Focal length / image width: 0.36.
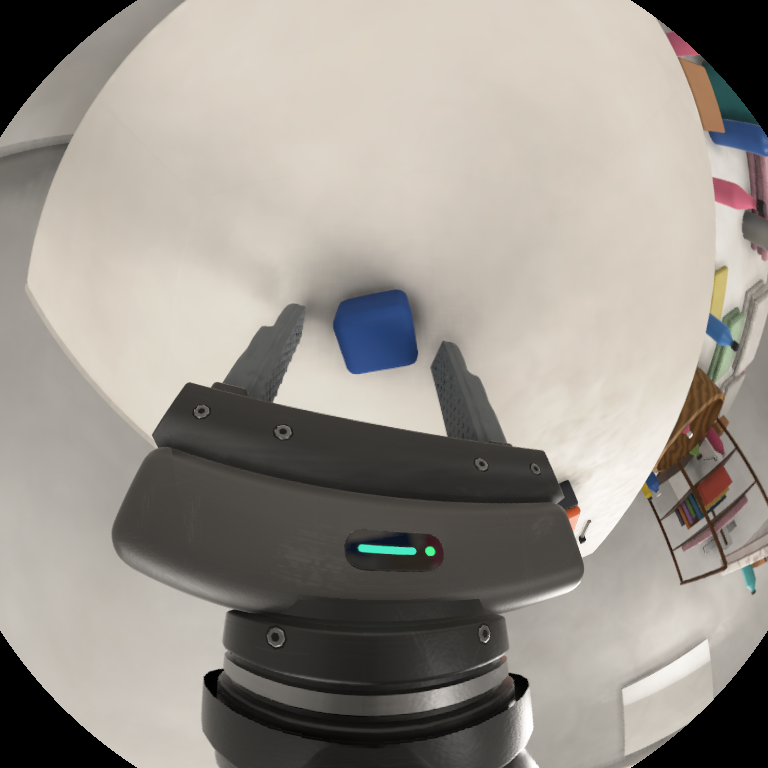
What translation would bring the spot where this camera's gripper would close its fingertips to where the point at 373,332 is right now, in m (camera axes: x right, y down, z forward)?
(0.002, 0.001, -0.019)

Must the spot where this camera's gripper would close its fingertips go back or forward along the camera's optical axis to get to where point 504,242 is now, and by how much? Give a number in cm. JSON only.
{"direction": "back", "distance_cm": 2.1}

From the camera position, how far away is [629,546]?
1.18 meters

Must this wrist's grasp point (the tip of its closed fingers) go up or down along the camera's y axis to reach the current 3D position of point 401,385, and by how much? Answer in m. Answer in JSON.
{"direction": "down", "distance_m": 0.027}

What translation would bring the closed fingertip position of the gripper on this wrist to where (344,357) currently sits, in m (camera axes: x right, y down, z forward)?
(-0.014, 0.012, -0.008)

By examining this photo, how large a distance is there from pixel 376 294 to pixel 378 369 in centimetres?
4.1

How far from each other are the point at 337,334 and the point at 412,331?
0.04m

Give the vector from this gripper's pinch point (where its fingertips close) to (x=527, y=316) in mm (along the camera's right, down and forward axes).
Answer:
(100, -18, 8)

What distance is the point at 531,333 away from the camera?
0.546 ft

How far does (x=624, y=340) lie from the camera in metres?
0.17

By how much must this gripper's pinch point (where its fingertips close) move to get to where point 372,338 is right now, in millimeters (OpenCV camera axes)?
(1, 4, -17)

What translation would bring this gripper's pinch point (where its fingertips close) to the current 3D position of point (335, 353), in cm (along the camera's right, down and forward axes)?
(-2.5, 0.6, 2.5)

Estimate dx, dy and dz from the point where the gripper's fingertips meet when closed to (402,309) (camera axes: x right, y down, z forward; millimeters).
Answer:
(15, -9, -24)

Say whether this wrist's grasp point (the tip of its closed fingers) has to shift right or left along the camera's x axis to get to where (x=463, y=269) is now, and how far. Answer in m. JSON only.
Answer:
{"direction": "right", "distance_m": 0.051}

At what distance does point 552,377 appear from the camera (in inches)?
7.51

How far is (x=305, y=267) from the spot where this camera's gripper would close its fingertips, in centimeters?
5.5

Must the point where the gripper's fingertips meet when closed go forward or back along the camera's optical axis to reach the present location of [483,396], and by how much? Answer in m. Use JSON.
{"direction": "back", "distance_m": 0.032}

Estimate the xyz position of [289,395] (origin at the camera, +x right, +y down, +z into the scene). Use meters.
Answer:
(-0.071, 0.009, 0.198)

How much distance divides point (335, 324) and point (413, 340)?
0.04 m

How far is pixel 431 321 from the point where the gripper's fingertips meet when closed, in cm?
3.9
